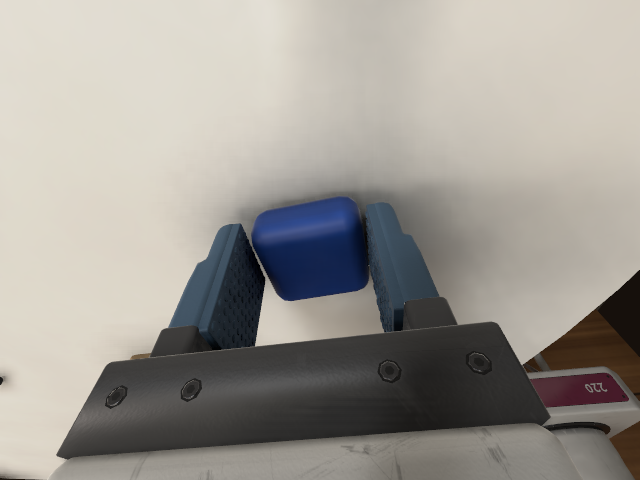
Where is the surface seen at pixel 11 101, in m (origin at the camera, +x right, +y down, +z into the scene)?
(-0.112, -0.050, 0.103)

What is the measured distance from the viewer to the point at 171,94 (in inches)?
4.03

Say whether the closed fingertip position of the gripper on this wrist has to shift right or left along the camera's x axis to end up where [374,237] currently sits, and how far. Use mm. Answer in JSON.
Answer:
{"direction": "right", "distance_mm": 24}

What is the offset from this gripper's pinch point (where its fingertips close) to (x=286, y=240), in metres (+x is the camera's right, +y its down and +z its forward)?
(-0.010, -0.003, -0.013)

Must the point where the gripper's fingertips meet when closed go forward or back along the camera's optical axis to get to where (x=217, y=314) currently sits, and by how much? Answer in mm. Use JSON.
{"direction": "back", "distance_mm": 42}

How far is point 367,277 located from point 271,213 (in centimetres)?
5.6

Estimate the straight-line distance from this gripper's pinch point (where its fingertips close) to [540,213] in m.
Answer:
0.116

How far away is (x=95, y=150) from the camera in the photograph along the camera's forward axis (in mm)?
115

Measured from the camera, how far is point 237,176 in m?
0.124

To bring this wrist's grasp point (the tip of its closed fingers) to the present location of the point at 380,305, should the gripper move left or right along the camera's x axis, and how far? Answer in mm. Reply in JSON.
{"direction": "right", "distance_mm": 28}

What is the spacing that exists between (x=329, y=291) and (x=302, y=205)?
4.5 cm

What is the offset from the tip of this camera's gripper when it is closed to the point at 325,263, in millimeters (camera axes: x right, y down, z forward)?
(7, 8, -5)

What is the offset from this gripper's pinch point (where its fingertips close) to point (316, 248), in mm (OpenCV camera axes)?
(3, 1, -11)

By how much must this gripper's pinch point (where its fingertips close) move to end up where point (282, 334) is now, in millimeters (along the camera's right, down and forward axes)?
(-23, 67, 77)

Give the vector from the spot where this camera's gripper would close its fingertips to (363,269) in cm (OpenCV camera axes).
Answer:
(2.5, 1.1, 0.2)

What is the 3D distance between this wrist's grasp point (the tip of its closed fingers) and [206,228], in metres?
0.055

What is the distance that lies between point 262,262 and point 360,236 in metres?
0.046

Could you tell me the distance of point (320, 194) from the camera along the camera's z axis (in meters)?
0.131

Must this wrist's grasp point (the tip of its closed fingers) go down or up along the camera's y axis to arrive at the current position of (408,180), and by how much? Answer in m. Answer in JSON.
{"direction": "up", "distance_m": 0.030}

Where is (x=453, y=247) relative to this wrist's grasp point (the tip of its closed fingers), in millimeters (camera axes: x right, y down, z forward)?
(78, 1, 24)
